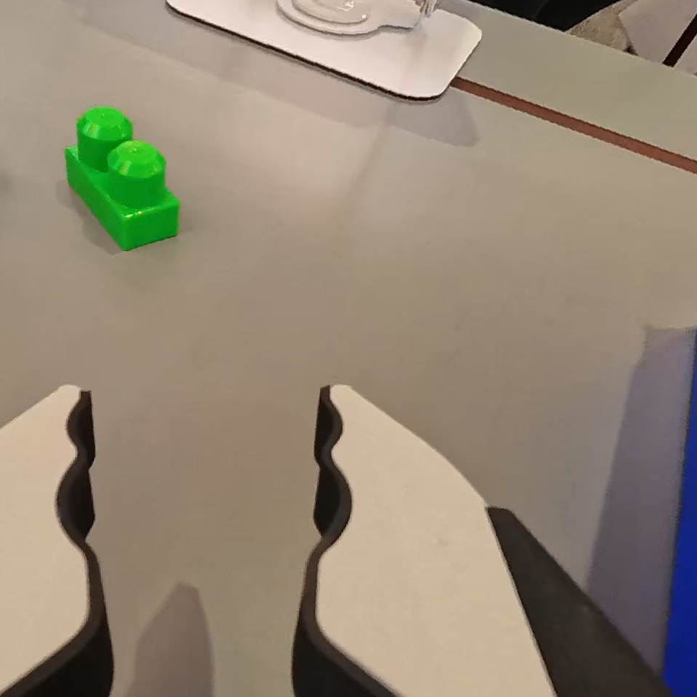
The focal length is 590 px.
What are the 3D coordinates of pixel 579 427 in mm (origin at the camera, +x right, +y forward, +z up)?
(95, 285, -38)

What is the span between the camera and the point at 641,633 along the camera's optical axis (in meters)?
0.223

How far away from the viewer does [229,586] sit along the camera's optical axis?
0.184 m

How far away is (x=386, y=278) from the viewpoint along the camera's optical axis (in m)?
0.319

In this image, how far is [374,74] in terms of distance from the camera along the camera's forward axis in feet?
1.527

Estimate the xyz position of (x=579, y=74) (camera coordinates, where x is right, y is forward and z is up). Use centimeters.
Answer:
(16.8, 56.0, 20.8)

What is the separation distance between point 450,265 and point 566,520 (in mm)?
148

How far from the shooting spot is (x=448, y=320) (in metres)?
0.311

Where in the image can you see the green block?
(123, 188)

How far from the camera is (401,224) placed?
35.6 centimetres

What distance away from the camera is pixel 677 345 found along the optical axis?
0.346 metres

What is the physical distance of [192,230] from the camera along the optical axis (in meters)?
0.304
